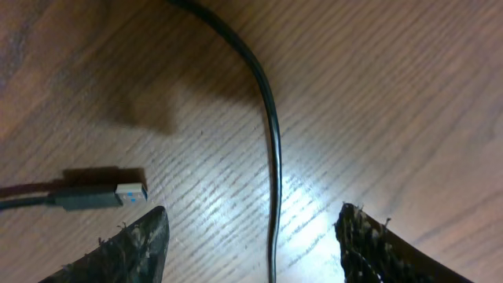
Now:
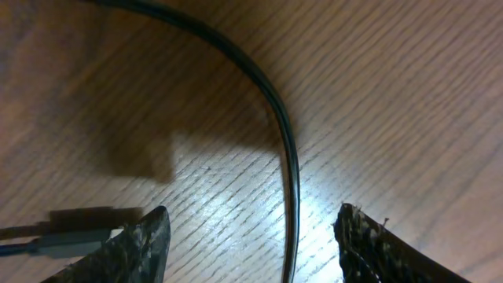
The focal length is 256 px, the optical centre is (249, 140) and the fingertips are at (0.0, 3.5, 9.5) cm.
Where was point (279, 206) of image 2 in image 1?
[264, 169]
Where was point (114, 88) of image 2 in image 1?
[119, 59]
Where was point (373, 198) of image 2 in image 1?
[348, 163]
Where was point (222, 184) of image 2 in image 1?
[213, 147]
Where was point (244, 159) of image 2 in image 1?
[233, 126]
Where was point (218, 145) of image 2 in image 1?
[210, 110]
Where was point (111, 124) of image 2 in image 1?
[118, 91]
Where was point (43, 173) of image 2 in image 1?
[58, 134]
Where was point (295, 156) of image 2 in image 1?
[276, 126]
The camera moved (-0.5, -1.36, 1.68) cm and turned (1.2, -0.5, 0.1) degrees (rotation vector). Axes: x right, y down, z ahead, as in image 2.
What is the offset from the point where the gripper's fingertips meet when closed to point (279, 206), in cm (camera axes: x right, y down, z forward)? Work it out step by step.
In image 1: (264, 169)
Lens distortion: small
With the camera's turn undone = (264, 169) rotated by (-1.2, 0.5, -0.1) degrees = (266, 174)
Disparity in y = 174 - 206 = -32 px
Pixels from centre = 174 - 140 = 34 px
Depth = (focal length · move down - pixels from centre · move ahead) / disparity = (256 · (-1.36) - 34 · 1.68) / (-32) = (-348.16 - 57.12) / (-32) = -405.28 / (-32) = 12.7 cm
Right of the camera = (x - centre x) · depth / focal length = (279 - 249) · 12.7 / 256 = 1.5 cm
Down from the camera = (y - centre y) · depth / focal length = (206 - 140) · 12.7 / 256 = 3.3 cm
From the fingertips = (right, down, depth) - fingertips = (1.5, 3.3, 12.7) - (0.0, 3.5, 9.5) = (1.5, -0.2, 3.2) cm
Would the fingertips close on that exact spot? no
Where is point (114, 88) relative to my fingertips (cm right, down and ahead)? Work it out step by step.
In image 1: (119, 59)
Lens distortion: small
With the camera's turn undone = (119, 59) rotated by (-1.2, 0.5, -0.1) degrees = (122, 65)
Disparity in y = 65 - 88 = -23 px
Pixels from centre = 65 - 140 = -75 px
Depth = (focal length · move down - pixels from centre · move ahead) / disparity = (256 · (-1.36) - (-75) · 1.68) / (-23) = (-348.16 - (-126)) / (-23) = -222.16 / (-23) = 9.7 cm
Right of the camera = (x - centre x) · depth / focal length = (114 - 249) · 9.7 / 256 = -5.1 cm
Down from the camera = (y - centre y) · depth / focal length = (88 - 140) · 9.7 / 256 = -2.0 cm
From the fingertips = (right, down, depth) - fingertips = (-5.1, -2.0, 9.7) - (0.0, 3.5, 9.5) = (-5.1, -5.5, 0.2) cm
Would the fingertips close on that exact spot? no
